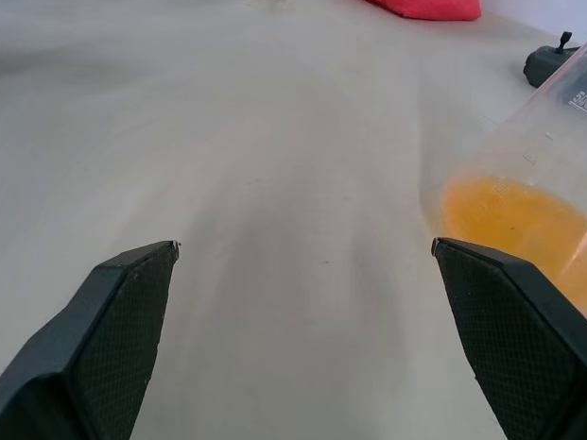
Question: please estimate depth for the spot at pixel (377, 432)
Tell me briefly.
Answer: The spot at pixel (377, 432) appears at a camera distance of 123 mm.

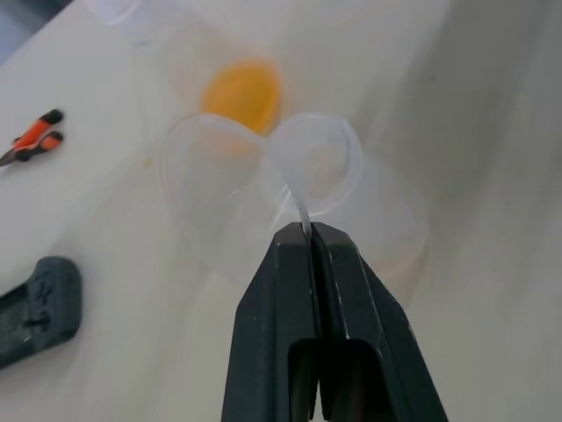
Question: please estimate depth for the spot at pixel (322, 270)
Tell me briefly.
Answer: The spot at pixel (322, 270) appears at a camera distance of 71 mm.

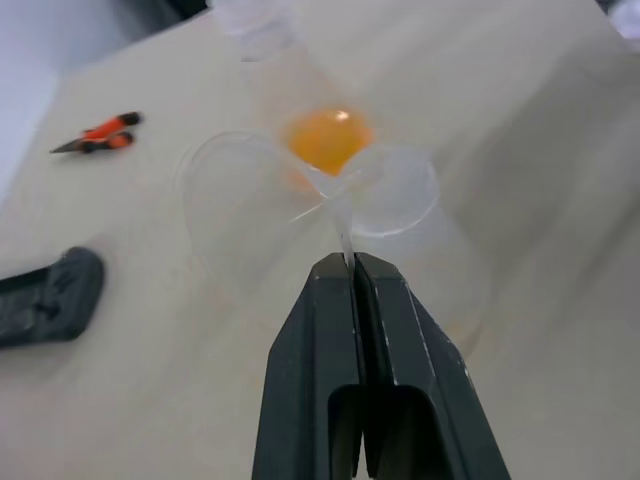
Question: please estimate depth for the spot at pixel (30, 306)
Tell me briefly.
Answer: The spot at pixel (30, 306) appears at a camera distance of 397 mm.

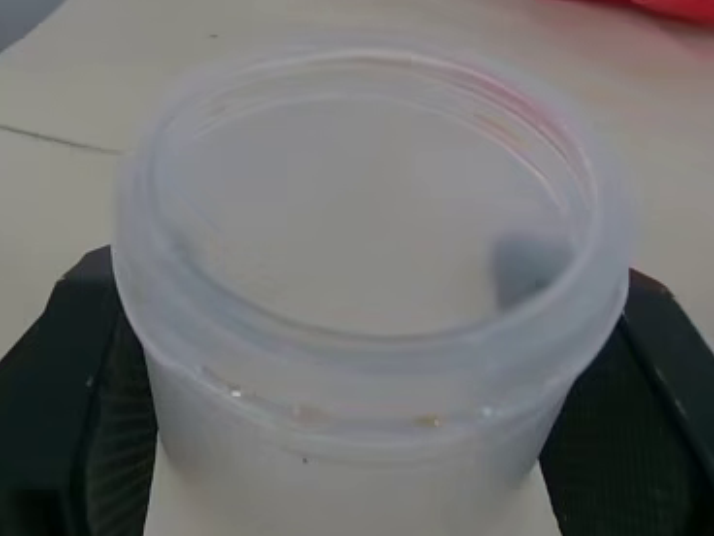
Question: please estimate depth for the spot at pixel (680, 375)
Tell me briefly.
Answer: The spot at pixel (680, 375) appears at a camera distance of 68 mm.

